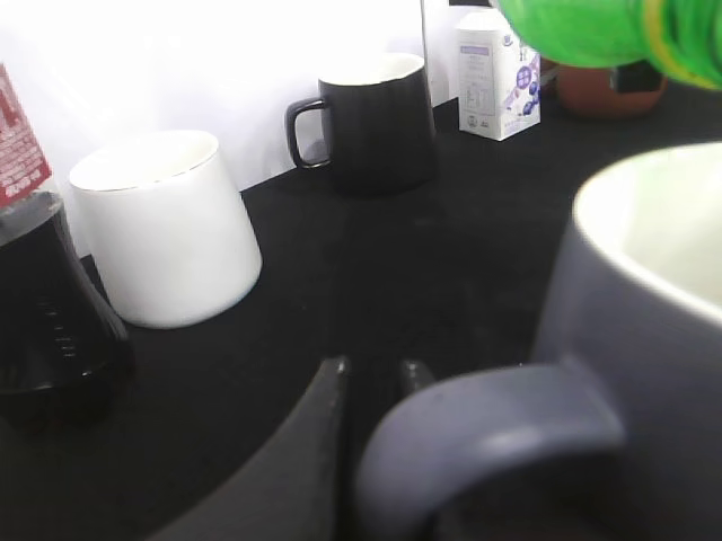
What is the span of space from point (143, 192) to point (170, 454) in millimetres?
123

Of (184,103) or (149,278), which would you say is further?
(184,103)

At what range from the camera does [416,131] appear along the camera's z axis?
40.4 cm

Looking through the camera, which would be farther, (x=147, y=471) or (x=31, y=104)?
(x=31, y=104)

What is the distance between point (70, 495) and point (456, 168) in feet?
1.077

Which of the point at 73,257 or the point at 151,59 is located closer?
the point at 73,257

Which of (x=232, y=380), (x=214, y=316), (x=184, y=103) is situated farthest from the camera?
(x=184, y=103)

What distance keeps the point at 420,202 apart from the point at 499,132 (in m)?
0.126

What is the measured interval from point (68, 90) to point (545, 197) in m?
0.318

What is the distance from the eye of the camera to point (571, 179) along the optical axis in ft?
1.284

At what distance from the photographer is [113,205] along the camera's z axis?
0.271m

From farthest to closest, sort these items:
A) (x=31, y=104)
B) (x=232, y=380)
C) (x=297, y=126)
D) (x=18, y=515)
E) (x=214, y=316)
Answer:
(x=297, y=126) > (x=31, y=104) > (x=214, y=316) > (x=232, y=380) > (x=18, y=515)

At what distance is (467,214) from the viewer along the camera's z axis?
0.368m

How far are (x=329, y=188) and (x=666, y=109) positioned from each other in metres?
0.298

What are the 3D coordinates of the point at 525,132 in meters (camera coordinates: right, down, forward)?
(0.141, -0.103, 0.479)

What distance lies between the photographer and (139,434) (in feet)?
0.787

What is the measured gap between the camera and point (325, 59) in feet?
1.565

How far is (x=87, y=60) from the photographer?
1.175 feet

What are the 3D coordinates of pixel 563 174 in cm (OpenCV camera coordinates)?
(14.5, -5.6, 40.0)

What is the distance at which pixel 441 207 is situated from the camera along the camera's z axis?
1.248ft

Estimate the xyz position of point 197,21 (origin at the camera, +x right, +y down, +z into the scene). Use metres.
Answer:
(-0.116, -0.163, 0.396)

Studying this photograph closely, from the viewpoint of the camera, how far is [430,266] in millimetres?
320

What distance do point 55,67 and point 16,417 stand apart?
221mm
